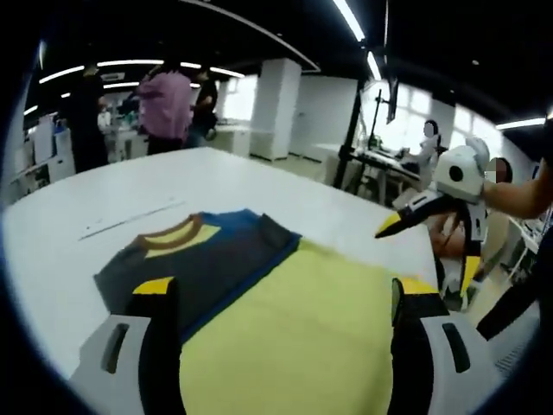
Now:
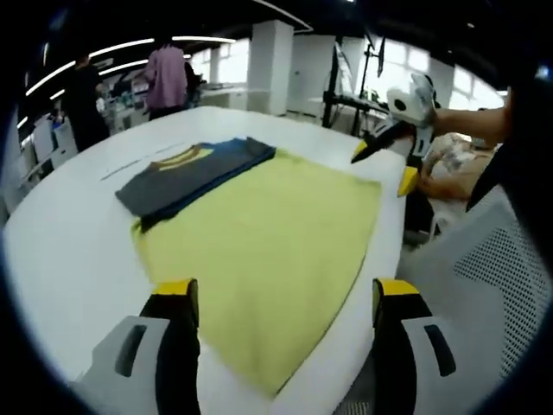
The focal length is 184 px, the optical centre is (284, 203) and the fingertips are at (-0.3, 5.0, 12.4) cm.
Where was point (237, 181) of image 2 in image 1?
[253, 295]
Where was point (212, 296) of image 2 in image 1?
out of view
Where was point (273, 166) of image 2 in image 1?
[296, 265]
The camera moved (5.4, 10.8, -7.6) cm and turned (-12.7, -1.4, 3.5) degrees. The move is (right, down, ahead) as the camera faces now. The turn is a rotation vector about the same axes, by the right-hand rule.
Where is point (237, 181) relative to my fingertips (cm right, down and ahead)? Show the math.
Same point in image 1: (253, 295)
Lens distortion: too large to triangulate
Depth ≈ 30.2 cm
Right of the camera ≈ -7.9 cm
Down from the camera ≈ -3.7 cm
From the fingertips = (right, down, depth) - fingertips = (-7.9, -3.7, 30.2) - (-0.3, 5.0, 12.4) = (-7.6, -8.7, 17.8) cm
Between the fingers? no
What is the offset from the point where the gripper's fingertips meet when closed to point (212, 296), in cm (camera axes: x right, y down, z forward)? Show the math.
Same point in image 1: out of view, so can't triangulate
Depth ≈ 14.4 cm
Right of the camera ≈ -6.5 cm
Down from the camera ≈ 8.6 cm
From the fingertips = (right, down, depth) - fingertips = (-6.5, 8.6, 14.4) - (-0.3, 5.0, 12.4) = (-6.2, 3.6, 2.0) cm
Between the fingers? no
